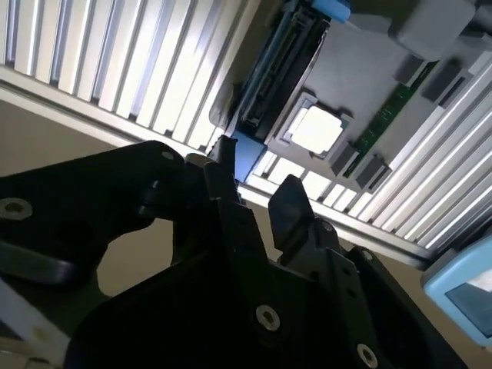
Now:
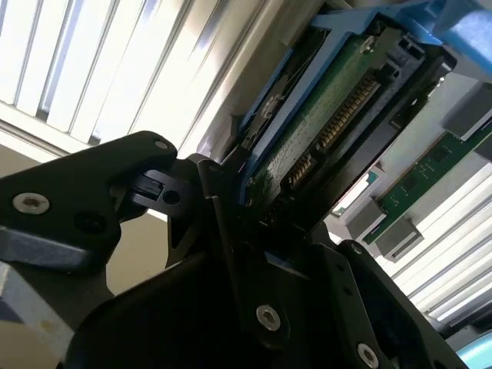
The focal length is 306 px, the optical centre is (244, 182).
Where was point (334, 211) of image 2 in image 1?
[318, 154]
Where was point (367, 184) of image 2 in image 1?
[342, 129]
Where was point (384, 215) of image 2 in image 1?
[357, 153]
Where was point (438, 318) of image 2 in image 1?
[426, 246]
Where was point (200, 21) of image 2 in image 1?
[202, 19]
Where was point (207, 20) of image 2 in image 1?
[207, 17]
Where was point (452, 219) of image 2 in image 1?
[420, 155]
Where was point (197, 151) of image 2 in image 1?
[210, 116]
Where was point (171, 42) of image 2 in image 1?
[183, 37]
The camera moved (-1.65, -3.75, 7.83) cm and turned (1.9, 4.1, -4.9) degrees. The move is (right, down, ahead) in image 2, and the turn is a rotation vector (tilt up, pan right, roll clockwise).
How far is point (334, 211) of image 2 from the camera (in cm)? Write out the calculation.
Match in image 1: (318, 154)
Lens distortion: small
With the camera's turn undone = (318, 154) rotated by (-1.9, -4.1, 4.9) degrees = (297, 170)
Parallax in y = 170 − 211 = -41 px
Pixels from centre = 170 − 182 = -12 px
Depth = (focal length × move down − pixels from centre × move ahead) / parallax = (306 × (-3.75) − (-12) × 7.83) / (-41) = (-1147.5 − (-93.96)) / (-41) = -1053.54 / (-41) = 25.7 cm
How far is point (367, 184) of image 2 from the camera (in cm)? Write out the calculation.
Match in image 1: (342, 129)
Lens distortion: small
With the camera's turn undone = (342, 129) rotated by (-1.9, -4.1, 4.9) degrees = (322, 148)
Parallax in x = 322 − 367 = -45 px
Pixels from centre = 322 − 244 = 78 px
Depth = (focal length × move right − pixels from centre × move ahead) / parallax = (306 × (-1.65) − 78 × 7.83) / (-45) = (-504.9 − 610.74) / (-45) = -1115.64 / (-45) = 24.8 cm
